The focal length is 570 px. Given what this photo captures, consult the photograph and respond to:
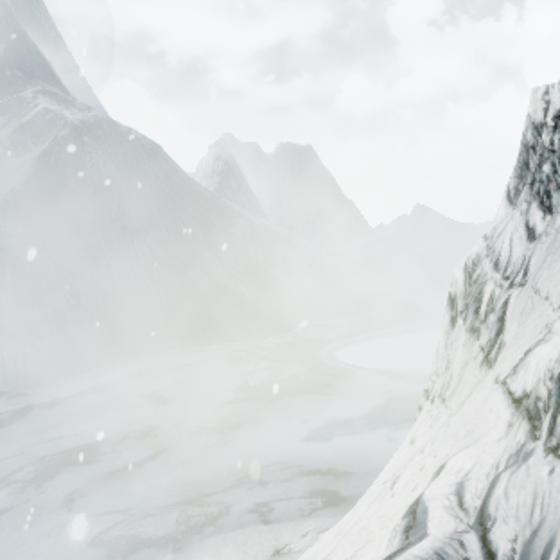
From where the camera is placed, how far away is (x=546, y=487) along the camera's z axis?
2.16 m

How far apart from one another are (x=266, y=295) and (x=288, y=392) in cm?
1187

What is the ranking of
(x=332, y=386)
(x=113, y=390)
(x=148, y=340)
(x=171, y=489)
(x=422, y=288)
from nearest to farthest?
(x=171, y=489) < (x=332, y=386) < (x=113, y=390) < (x=148, y=340) < (x=422, y=288)

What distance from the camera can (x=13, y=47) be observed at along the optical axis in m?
38.8

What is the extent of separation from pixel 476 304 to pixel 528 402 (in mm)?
1116

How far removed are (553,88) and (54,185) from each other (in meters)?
22.7

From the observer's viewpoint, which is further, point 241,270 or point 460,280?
point 241,270

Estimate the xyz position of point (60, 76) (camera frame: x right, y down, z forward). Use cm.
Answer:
(-1686, -1594, 4527)

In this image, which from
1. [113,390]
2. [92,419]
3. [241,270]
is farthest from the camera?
[241,270]

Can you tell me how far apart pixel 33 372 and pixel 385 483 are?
1706 centimetres

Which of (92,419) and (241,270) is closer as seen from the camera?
(92,419)

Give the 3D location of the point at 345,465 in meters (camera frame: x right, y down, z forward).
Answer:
(0.84, 2.28, 7.24)

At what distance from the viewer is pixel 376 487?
3346 mm

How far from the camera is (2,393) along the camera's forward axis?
16.4m

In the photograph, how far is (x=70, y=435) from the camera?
468 inches

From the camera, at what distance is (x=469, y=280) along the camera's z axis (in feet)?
13.0

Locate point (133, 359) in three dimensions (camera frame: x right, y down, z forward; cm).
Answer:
(-464, 252, 1937)

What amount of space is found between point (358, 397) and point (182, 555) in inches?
206

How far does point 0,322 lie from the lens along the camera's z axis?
770 inches

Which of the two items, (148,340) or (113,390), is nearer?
(113,390)

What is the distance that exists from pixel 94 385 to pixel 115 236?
8066 millimetres

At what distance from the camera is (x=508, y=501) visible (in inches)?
88.5

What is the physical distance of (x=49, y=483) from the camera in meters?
8.70
